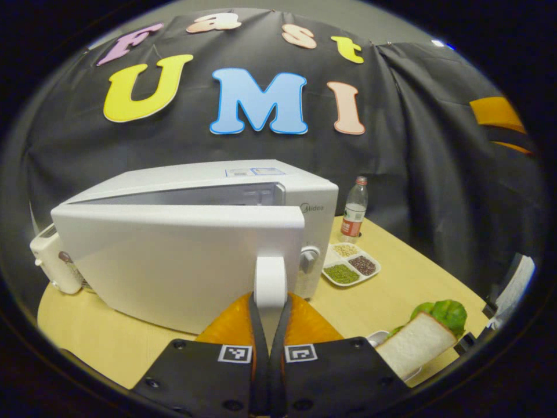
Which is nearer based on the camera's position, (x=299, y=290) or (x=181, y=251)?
(x=181, y=251)

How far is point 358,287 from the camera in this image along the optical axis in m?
0.364

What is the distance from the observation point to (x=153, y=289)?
0.157 m

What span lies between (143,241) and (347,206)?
0.500 m

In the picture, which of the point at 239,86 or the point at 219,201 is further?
the point at 239,86

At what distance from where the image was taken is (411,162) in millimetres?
767

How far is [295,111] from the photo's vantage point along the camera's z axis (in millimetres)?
593

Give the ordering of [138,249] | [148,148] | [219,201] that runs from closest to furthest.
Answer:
[138,249], [219,201], [148,148]

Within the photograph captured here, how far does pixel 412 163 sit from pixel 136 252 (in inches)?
43.50

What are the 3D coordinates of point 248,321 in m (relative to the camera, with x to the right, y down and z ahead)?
(-0.018, 0.078, 0.093)

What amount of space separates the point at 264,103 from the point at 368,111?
504mm

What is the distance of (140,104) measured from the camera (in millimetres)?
383

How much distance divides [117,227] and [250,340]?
0.154m

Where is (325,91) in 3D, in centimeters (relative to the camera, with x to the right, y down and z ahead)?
(20.5, -55.3, 60.7)

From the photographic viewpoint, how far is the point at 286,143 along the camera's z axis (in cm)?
62.4

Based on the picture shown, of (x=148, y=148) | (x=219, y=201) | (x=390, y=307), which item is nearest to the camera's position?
(x=219, y=201)

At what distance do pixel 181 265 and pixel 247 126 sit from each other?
56.2 cm

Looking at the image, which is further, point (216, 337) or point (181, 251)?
point (181, 251)

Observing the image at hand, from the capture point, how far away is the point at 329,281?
1.291ft

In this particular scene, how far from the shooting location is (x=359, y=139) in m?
0.702

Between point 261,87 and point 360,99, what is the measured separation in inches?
18.41

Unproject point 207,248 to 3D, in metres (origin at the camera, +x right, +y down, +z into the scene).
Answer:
(-0.057, 0.036, 0.137)

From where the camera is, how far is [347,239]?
0.531m
